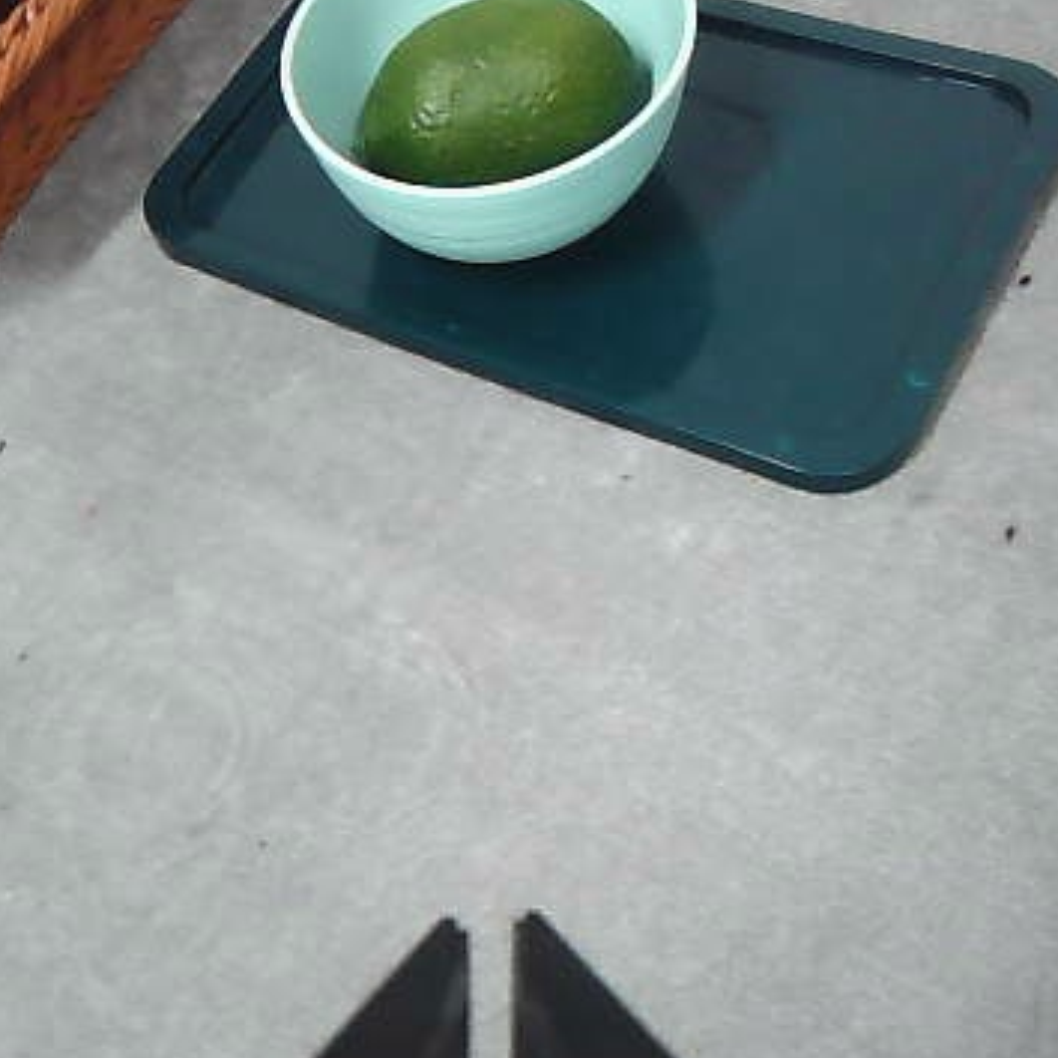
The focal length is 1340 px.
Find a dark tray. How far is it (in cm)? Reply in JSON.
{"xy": [850, 258], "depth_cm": 40.0}
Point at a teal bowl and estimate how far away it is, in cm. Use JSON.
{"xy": [617, 171], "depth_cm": 37.1}
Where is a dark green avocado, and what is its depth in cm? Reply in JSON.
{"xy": [506, 91], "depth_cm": 38.5}
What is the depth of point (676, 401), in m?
0.386
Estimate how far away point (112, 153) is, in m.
0.477
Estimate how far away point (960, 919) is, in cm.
31.3
